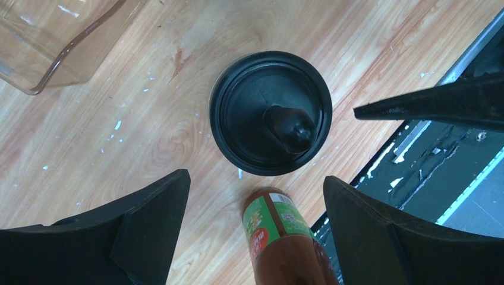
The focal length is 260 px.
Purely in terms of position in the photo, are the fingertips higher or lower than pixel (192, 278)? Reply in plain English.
The fingertips are higher in the photo.
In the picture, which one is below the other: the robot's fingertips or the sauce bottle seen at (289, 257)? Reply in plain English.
The sauce bottle seen at (289, 257) appears below the robot's fingertips in the picture.
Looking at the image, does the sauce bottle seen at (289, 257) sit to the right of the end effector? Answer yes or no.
Yes
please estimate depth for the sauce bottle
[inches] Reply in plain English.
The distance from the camera to the sauce bottle is 6.4 inches.
